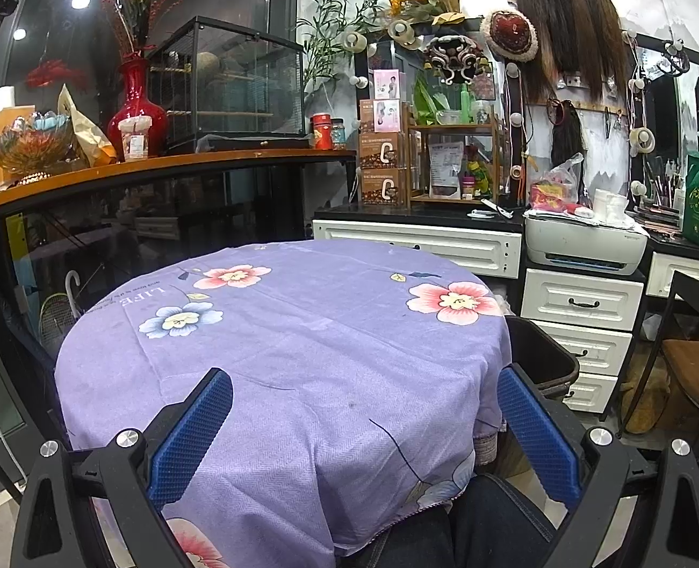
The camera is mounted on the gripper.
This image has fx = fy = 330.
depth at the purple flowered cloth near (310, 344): 15.6 inches
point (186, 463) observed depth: 3.1 inches
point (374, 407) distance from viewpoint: 11.2 inches
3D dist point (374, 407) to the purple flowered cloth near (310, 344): 5.4 inches
